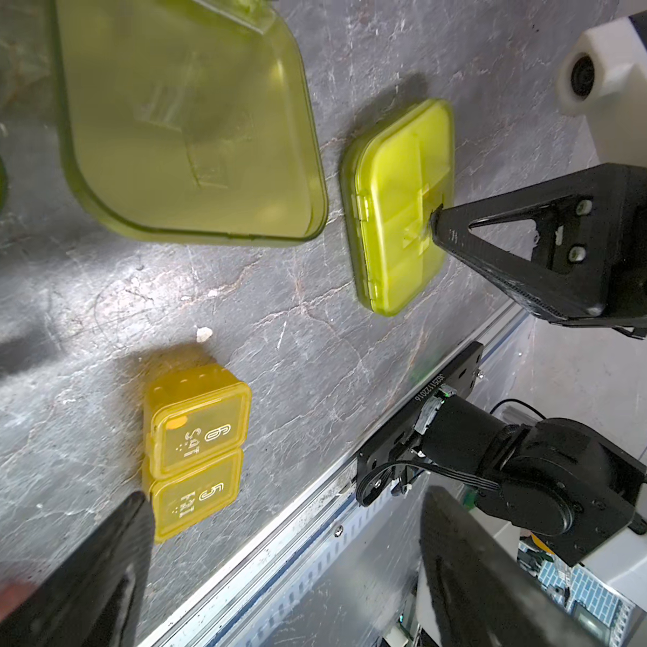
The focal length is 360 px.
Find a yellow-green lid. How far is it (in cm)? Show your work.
Pixel: (397, 165)
Opposite edges: (397, 118), (397, 312)
Apparent span = 312 - 118 = 194 px
Real span ~ 9.5 cm
Depth = focal length * real span / apparent span = 360 * 9.5 / 194 = 17.6 cm
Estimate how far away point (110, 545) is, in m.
0.073
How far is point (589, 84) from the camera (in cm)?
17.9
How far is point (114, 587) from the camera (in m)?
0.077
